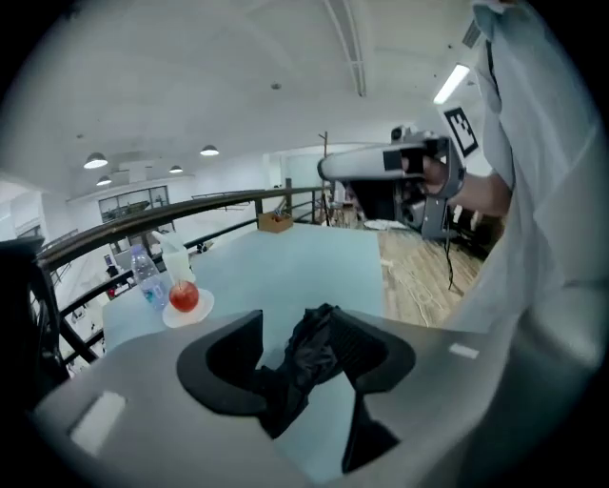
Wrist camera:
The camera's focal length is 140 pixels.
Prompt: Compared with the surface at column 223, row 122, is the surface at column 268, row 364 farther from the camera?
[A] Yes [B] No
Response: [B] No

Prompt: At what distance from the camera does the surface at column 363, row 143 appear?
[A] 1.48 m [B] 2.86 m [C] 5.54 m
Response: [B] 2.86 m

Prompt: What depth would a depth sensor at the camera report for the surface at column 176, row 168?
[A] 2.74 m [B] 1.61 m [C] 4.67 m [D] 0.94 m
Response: [C] 4.67 m

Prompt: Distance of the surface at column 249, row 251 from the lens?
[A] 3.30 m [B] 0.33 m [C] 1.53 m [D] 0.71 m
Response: [D] 0.71 m

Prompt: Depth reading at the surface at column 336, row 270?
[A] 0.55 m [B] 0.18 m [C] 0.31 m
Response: [A] 0.55 m

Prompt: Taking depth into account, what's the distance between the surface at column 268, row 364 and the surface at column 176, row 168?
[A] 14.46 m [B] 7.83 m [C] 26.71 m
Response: [B] 7.83 m

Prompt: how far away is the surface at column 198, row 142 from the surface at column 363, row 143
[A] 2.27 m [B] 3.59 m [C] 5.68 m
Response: [C] 5.68 m

